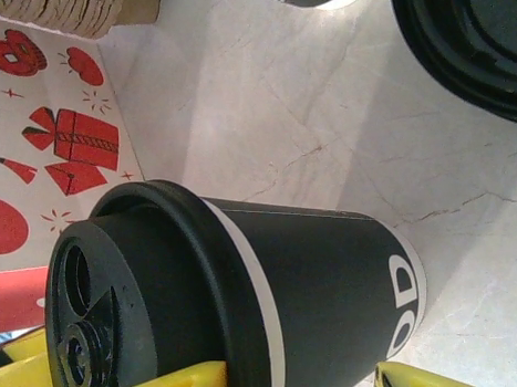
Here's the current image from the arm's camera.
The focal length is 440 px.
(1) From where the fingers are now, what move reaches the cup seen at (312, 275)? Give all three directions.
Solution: right 0.3 cm / up 1.2 cm / forward 2.4 cm
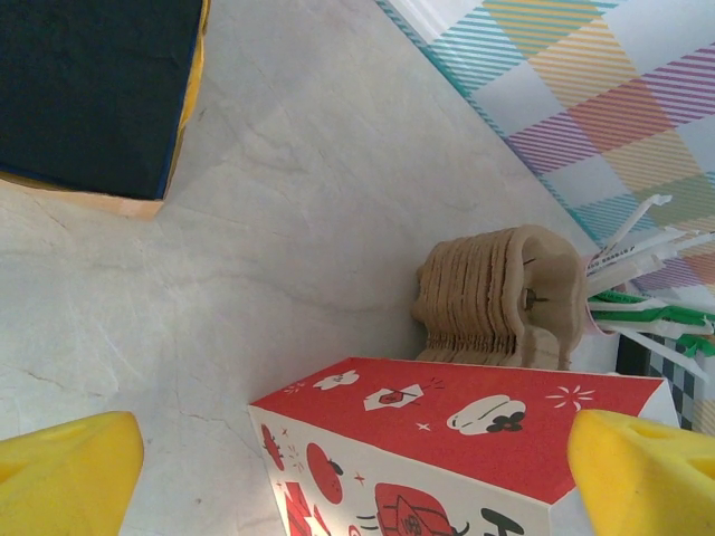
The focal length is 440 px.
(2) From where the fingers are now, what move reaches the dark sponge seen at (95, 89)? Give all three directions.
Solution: left 17.0 cm / up 5.3 cm / forward 24.4 cm
